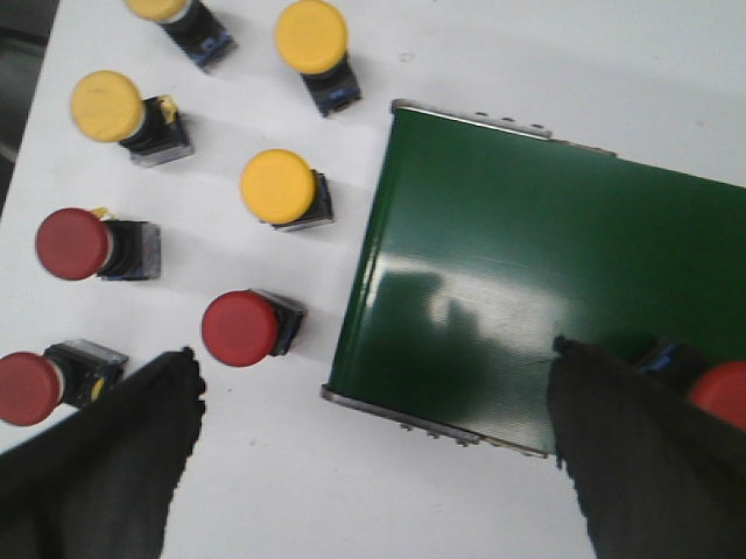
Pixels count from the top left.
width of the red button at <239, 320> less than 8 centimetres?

Yep

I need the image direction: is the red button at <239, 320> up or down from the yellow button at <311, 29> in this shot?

Down

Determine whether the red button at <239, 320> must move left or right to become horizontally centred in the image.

Right

